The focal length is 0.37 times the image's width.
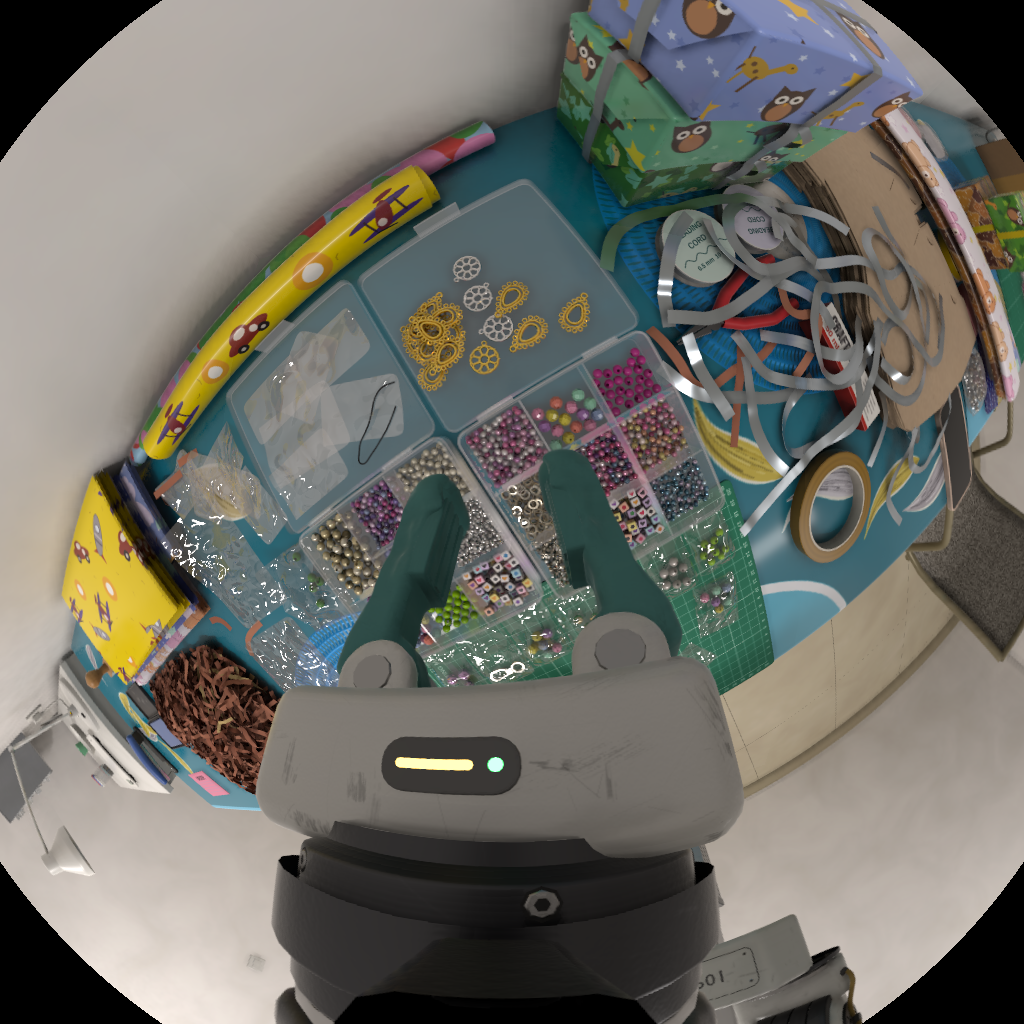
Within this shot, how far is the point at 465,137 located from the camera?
157mm

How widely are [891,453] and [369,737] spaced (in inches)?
17.60

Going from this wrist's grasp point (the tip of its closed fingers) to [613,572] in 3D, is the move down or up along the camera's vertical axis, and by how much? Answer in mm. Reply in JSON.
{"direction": "down", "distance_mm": 20}

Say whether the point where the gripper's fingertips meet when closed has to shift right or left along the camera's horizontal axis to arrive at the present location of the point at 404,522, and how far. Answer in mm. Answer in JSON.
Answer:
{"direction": "left", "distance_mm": 29}

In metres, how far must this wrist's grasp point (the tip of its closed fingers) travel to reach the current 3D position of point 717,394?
0.190

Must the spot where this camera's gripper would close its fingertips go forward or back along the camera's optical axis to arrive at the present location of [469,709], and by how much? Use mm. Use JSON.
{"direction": "back", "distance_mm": 77}

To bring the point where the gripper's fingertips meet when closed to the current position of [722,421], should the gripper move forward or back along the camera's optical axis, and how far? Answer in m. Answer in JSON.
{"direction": "forward", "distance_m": 0.109}

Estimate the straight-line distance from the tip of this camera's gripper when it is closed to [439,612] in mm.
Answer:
177

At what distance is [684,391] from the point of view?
0.226 meters

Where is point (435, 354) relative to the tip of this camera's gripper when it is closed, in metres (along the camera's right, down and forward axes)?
(-0.043, -0.087, 0.084)

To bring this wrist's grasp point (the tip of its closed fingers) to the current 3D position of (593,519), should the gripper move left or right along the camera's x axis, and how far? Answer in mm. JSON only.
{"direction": "right", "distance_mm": 24}

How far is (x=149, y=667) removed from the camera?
1.068 feet

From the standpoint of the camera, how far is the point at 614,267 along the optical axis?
20.3cm

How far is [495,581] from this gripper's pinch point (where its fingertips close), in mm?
143

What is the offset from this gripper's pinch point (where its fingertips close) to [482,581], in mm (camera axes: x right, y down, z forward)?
(-17, 55, 133)

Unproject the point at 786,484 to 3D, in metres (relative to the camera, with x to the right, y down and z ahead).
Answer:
(0.220, -0.022, 0.243)

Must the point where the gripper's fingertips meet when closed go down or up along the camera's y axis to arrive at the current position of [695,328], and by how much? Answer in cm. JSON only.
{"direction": "up", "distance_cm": 11.4}

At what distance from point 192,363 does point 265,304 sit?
7.8cm

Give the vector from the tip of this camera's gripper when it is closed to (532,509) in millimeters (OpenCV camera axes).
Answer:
(17, 5, 121)

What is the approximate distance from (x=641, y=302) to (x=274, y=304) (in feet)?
0.800
